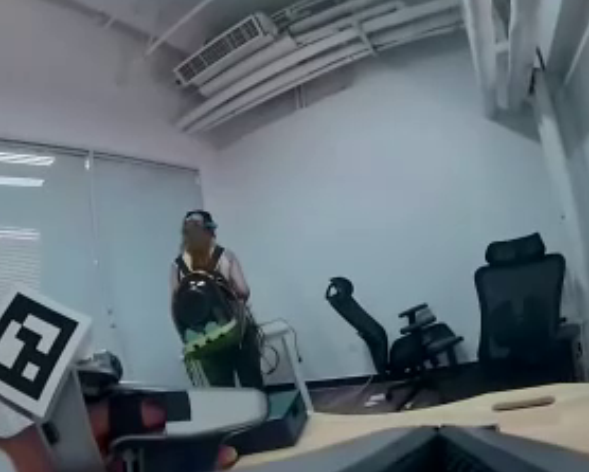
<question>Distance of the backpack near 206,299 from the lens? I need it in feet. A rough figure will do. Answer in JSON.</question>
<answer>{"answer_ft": 5}</answer>
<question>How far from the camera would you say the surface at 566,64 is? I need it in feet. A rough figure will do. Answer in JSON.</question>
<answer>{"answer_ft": 4}</answer>
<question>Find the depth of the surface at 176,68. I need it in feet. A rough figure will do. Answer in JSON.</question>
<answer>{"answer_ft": 9}</answer>
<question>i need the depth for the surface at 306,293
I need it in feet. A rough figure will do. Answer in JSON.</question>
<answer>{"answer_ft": 9}</answer>
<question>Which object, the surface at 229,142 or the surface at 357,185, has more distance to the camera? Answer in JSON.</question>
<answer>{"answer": "surface at 229,142"}</answer>
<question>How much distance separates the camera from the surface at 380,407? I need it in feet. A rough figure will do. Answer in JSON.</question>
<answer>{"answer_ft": 6}</answer>
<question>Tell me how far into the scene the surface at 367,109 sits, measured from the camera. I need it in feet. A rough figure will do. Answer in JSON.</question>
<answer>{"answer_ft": 8}</answer>
